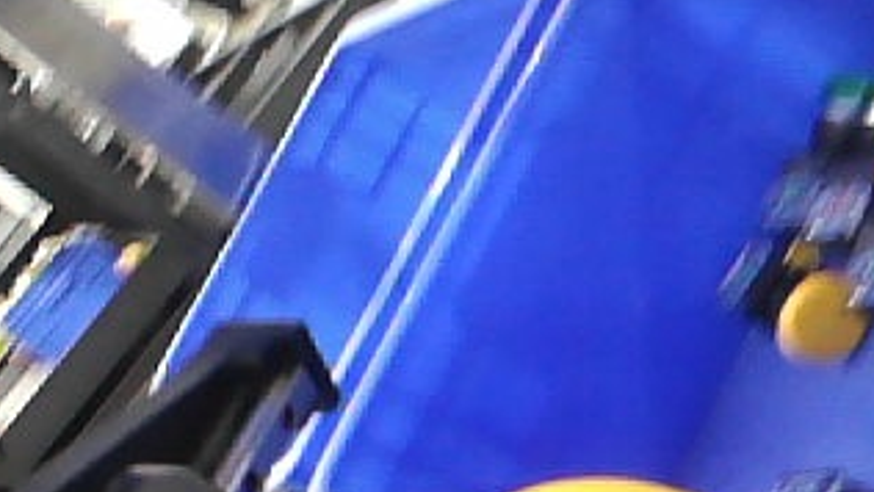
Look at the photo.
narrower than 15 mm, the yellow button near (x=822, y=330)? Reply YES or NO. Answer: NO
Camera-wise, the yellow button near (x=822, y=330) or the deep blue crate near (x=336, y=228), which is closer? Answer: The yellow button is closest.
